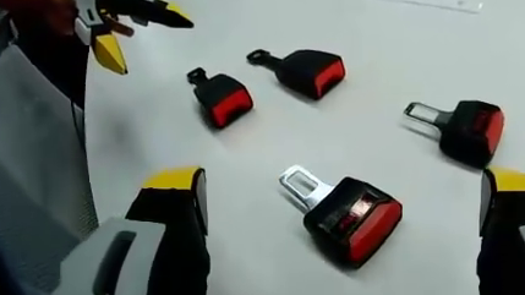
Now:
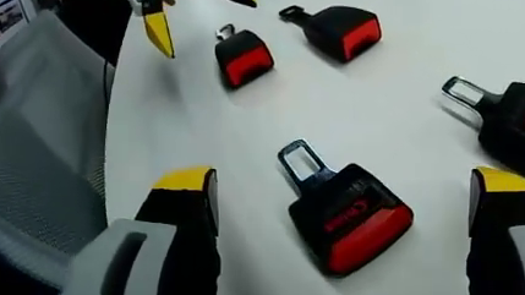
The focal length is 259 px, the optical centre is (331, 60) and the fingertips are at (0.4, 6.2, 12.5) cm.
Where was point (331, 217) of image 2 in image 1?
[341, 217]
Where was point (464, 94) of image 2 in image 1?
[422, 115]
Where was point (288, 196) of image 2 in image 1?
[295, 213]
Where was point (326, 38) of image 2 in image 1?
[298, 79]
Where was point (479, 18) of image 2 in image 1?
[427, 51]
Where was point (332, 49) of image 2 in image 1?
[305, 88]
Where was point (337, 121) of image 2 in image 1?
[320, 149]
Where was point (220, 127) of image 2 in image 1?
[214, 164]
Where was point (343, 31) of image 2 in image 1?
[314, 71]
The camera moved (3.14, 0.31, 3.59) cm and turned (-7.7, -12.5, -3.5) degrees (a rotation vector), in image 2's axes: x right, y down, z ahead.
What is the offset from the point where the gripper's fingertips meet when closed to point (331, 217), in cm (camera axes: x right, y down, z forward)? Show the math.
In image 1: (341, 217)
Lens distortion: significant, but it mostly cancels in the depth
With the camera's turn undone = (341, 217) rotated by (7.7, 12.5, 3.5) degrees = (388, 178)
Disparity in x = 388 - 331 = 57 px
Pixels from centre = 388 - 331 = 57 px
Depth = (focal length * move right - pixels from centre * move ahead) / disparity = (259 * 3.14 - 57 * 3.59) / 57 = (813.26 - 204.63) / 57 = 608.63 / 57 = 10.7 cm
Right of the camera ≈ 0.0 cm
Down from the camera ≈ 7.5 cm
Offset = (right, down, depth) - fingertips = (0.0, 7.5, 10.7) - (0.4, 6.2, 12.5) = (-0.4, 1.3, -1.8) cm
Between the fingers? maybe
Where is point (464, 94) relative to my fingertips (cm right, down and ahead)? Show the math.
In image 1: (422, 115)
Lens distortion: too large to triangulate
Depth by eye ≈ 17.2 cm
Right of the camera ≈ 9.8 cm
Down from the camera ≈ 2.6 cm
Offset = (right, down, depth) - fingertips = (9.8, 2.6, 17.2) - (0.4, 6.2, 12.5) = (9.4, -3.6, 4.7) cm
Between the fingers? no
